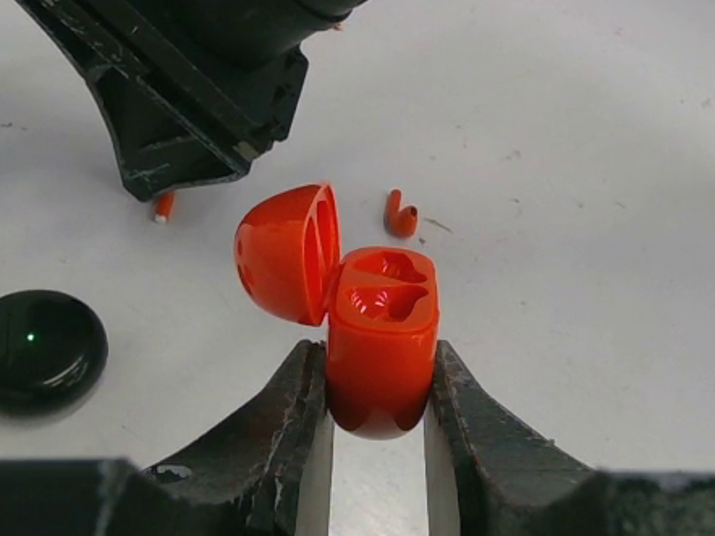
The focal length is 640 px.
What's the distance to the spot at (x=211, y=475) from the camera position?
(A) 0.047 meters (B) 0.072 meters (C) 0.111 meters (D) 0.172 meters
(B)
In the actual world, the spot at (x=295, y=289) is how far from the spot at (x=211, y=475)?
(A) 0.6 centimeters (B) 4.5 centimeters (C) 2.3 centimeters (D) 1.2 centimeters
(B)
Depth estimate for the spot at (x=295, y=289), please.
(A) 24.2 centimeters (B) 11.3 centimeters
(B)
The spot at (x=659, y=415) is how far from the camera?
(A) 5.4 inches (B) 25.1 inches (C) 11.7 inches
(C)
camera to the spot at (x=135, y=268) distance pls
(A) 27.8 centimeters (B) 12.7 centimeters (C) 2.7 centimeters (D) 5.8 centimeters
(A)
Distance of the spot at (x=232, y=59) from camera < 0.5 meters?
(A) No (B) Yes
(B)
